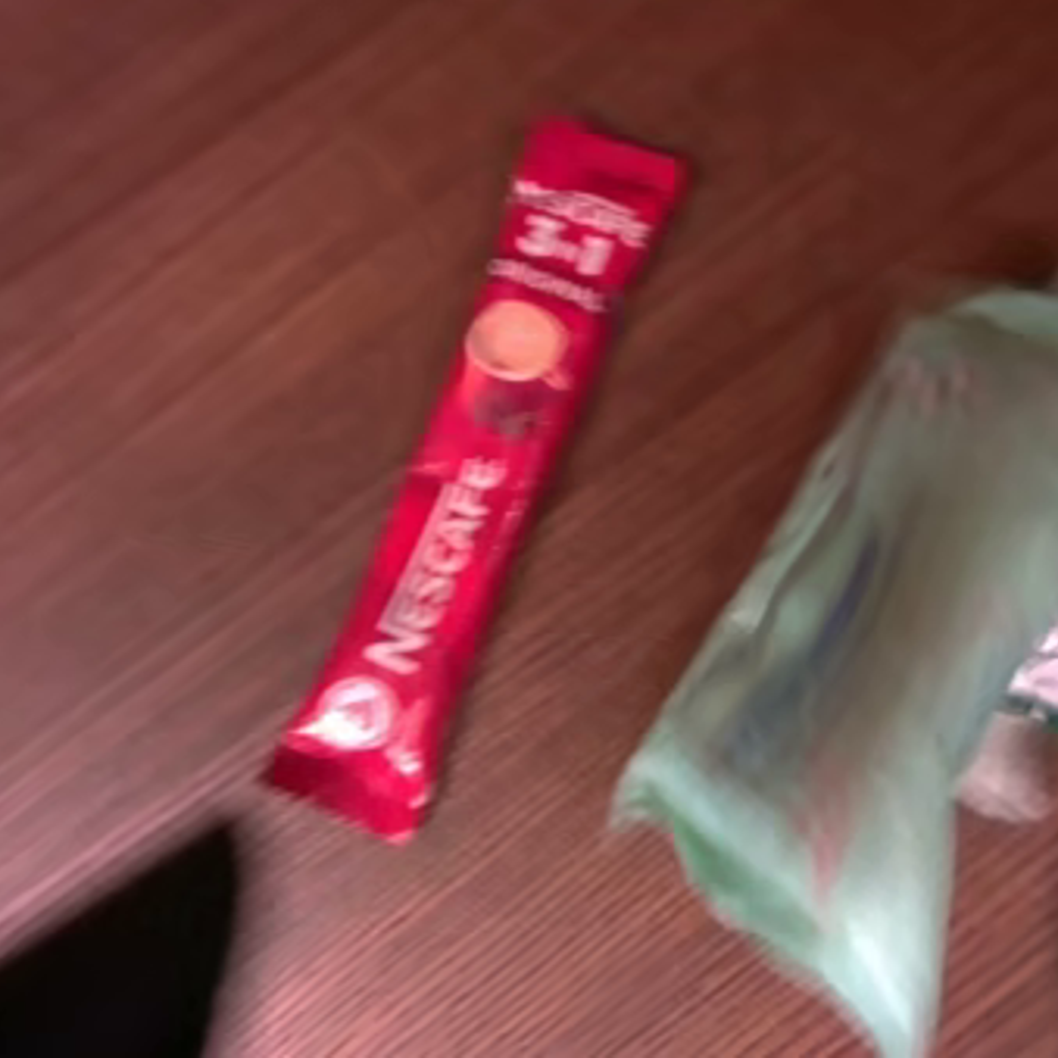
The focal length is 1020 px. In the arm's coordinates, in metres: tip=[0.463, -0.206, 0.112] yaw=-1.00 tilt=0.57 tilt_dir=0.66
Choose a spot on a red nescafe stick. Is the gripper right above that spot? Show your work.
Red nescafe stick: pixel (482, 482)
Spot straight below the gripper: (698, 735)
Error right in the picture ≈ -0.045 m
Error up in the picture ≈ 0.052 m
Picture right, in the arm's axes = (cos(yaw), sin(yaw)) = (cos(-1.00), sin(-1.00)) = (0.540, -0.841)
Picture up, in the arm's axes = (-sin(yaw), cos(yaw)) = (0.841, 0.540)
Move = error right × picture right + error up × picture up = -0.045 × (0.540, -0.841) + 0.052 × (0.841, 0.540) = (0.019, 0.066) m
Goal = tip + move = (0.463, -0.206) + (0.019, 0.066) = (0.482, -0.140) m
Distance to move = √(0.019² + 0.066²) = 0.069 m
Lined up (within 0.02 m)? 0.069 ≥ 0.02, so no
